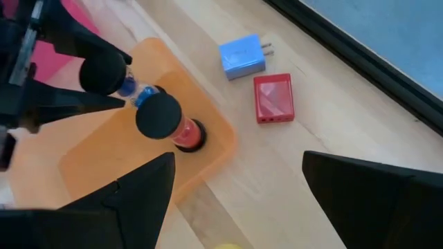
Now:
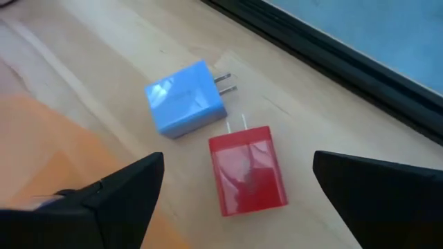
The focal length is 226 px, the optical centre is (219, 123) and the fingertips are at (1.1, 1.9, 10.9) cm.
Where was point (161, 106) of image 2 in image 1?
[227, 57]
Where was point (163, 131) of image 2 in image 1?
[227, 71]
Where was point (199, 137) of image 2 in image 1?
[246, 81]
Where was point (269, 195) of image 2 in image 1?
[284, 106]
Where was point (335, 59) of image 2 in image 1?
[336, 40]
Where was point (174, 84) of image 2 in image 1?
[236, 46]
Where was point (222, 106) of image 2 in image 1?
[264, 62]
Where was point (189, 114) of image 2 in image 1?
[243, 63]
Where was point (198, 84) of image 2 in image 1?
[251, 47]
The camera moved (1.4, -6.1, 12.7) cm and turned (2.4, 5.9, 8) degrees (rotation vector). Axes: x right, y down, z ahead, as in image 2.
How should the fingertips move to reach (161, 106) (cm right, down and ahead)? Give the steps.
Match in image 1: (227, 57)
Lens distortion: small
Corrected for the turn = (227, 57) rotated by (-2.4, -5.9, -8) degrees = (195, 68)
Shift in y = 68 - 106 = -38 px
Pixels from centre = 68 - 123 = -55 px
Depth = (focal length · move down - pixels from centre · move ahead) / shift = (226 · (-6.1) - (-55) · 12.7) / (-38) = (-1378.6 - (-698.5)) / (-38) = -680.1 / (-38) = 17.9 cm
Right of the camera = (x - centre x) · depth / focal length = (161 - 219) · 17.9 / 226 = -4.6 cm
Down from the camera = (y - centre y) · depth / focal length = (106 - 123) · 17.9 / 226 = -1.3 cm
From the fingertips = (right, down, depth) - fingertips = (-4.6, -1.3, 17.9) - (1.1, 1.9, 10.9) = (-5.7, -3.2, 7.0) cm
Between the fingers? no
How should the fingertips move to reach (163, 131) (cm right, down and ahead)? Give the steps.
Match in image 1: (227, 71)
Lens distortion: small
Corrected for the turn = (227, 71) rotated by (-2.4, -5.9, -8) degrees = (197, 82)
Shift in y = 82 - 131 = -49 px
Pixels from centre = 82 - 123 = -41 px
Depth = (focal length · move down - pixels from centre · move ahead) / shift = (226 · (-6.1) - (-41) · 12.7) / (-49) = (-1378.6 - (-520.7)) / (-49) = -857.9 / (-49) = 17.5 cm
Right of the camera = (x - centre x) · depth / focal length = (163 - 219) · 17.5 / 226 = -4.3 cm
Down from the camera = (y - centre y) · depth / focal length = (131 - 123) · 17.5 / 226 = 0.6 cm
From the fingertips = (right, down, depth) - fingertips = (-4.3, 0.6, 17.5) - (1.1, 1.9, 10.9) = (-5.4, -1.3, 6.6) cm
Between the fingers? no
